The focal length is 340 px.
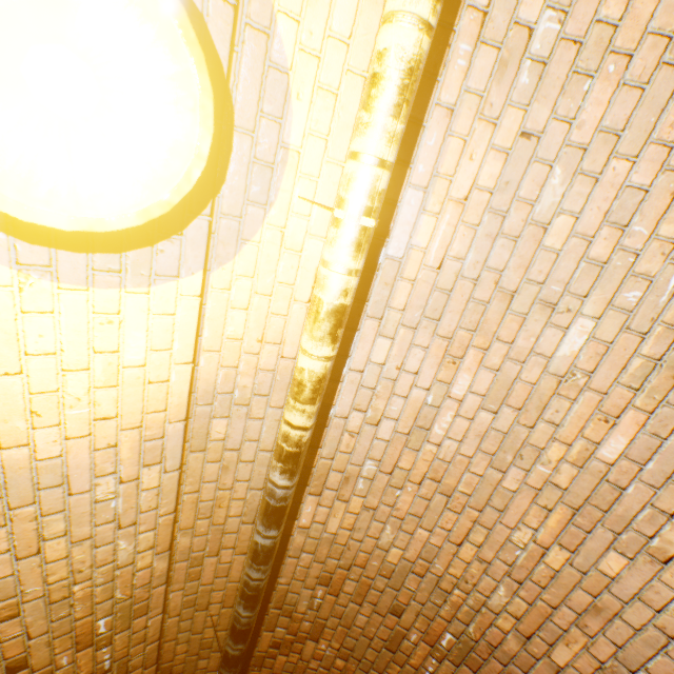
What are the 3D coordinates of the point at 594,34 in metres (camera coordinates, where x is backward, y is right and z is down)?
(-1.24, 0.94, -1.11)

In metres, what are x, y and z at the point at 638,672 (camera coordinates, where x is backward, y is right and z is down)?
(-1.69, 1.51, 1.68)

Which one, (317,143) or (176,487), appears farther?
(176,487)

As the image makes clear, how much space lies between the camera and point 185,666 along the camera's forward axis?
109 inches

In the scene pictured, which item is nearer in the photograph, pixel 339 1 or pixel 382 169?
pixel 382 169

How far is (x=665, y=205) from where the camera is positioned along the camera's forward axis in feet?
4.38

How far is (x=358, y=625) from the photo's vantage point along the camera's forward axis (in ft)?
8.55

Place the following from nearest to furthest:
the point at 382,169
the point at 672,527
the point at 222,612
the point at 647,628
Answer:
the point at 382,169, the point at 672,527, the point at 647,628, the point at 222,612

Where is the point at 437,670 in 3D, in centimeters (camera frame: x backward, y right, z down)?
(-243, 73, 240)

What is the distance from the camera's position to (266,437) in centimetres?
193

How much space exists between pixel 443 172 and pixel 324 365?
97 centimetres

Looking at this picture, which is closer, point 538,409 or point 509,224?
point 509,224

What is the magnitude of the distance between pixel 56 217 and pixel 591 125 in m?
1.78

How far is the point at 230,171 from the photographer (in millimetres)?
1290

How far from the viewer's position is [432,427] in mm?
1911

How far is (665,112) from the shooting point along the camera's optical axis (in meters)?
1.26

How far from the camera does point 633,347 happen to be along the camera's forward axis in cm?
149

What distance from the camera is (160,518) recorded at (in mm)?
1789

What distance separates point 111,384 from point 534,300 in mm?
1862

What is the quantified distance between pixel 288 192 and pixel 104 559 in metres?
2.01

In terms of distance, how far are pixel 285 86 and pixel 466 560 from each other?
2.67 metres

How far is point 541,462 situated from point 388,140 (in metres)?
1.74

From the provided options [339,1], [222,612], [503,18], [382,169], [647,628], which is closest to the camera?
[382,169]
